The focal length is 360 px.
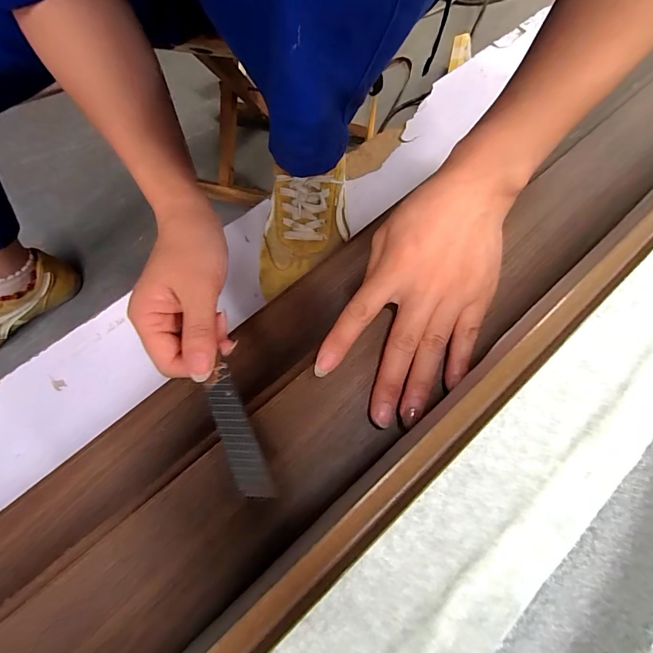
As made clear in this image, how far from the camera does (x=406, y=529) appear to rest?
0.12 metres

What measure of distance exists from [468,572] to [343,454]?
9.9 cm

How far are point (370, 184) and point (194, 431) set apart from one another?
0.39 meters

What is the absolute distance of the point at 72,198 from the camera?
2.193 feet

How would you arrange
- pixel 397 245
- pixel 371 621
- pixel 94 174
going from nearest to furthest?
pixel 371 621, pixel 397 245, pixel 94 174

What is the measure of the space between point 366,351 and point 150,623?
17.7 centimetres

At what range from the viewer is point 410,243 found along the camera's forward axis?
220mm

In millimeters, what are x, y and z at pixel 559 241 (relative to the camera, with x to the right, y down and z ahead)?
(167, -63, 267)

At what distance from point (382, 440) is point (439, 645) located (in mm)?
108

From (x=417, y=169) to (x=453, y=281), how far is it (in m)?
0.34

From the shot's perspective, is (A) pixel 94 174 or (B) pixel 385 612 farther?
(A) pixel 94 174

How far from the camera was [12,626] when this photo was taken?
173 millimetres

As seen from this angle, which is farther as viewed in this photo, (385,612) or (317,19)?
(317,19)

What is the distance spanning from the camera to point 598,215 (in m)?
0.28

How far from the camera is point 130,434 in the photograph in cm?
28.2

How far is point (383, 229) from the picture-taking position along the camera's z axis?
0.25 metres

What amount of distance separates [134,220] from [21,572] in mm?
558

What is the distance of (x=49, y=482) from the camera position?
10.53 inches

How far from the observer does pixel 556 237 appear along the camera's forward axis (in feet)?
0.88

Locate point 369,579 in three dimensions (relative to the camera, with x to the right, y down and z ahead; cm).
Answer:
(1.2, 7.8, 11.8)

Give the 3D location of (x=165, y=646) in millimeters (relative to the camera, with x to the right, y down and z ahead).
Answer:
(-77, 151, 175)

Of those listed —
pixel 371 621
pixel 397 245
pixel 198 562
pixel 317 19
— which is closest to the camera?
pixel 371 621

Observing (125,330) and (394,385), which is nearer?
(394,385)
